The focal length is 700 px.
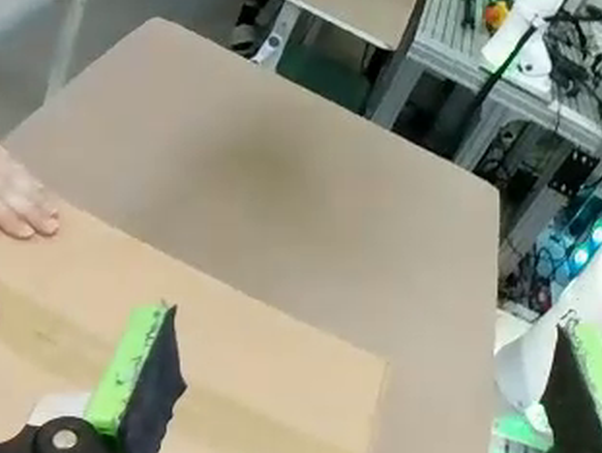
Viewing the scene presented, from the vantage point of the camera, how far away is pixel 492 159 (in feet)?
6.849

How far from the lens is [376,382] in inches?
21.51

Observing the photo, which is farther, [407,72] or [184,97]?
[407,72]

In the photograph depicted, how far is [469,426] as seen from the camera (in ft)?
2.250

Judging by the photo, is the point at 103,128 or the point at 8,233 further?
the point at 103,128

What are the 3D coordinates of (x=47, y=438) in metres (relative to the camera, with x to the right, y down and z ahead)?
(-0.039, 0.033, 0.100)

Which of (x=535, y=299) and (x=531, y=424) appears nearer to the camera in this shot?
(x=531, y=424)

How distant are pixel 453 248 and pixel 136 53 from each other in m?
0.503

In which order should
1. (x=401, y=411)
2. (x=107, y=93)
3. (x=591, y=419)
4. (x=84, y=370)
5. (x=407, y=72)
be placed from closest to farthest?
(x=591, y=419) → (x=84, y=370) → (x=401, y=411) → (x=107, y=93) → (x=407, y=72)

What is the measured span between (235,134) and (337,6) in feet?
3.097

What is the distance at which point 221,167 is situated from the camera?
0.832 metres

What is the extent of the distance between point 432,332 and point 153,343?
67.1 cm

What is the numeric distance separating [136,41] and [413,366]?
0.585 metres

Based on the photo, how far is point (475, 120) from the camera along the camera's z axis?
1.818 m

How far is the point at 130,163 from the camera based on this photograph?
776 mm

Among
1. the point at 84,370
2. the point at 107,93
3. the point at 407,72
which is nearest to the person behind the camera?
the point at 84,370

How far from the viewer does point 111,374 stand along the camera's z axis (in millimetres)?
115

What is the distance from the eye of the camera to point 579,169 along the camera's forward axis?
5.920ft

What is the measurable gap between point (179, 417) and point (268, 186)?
419mm

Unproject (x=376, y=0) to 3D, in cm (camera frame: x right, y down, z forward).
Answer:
(20.3, -60.9, 182.9)

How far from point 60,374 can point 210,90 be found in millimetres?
567

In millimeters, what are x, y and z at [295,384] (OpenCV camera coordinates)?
(-5, 118, 517)

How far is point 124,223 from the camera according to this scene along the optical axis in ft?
2.329
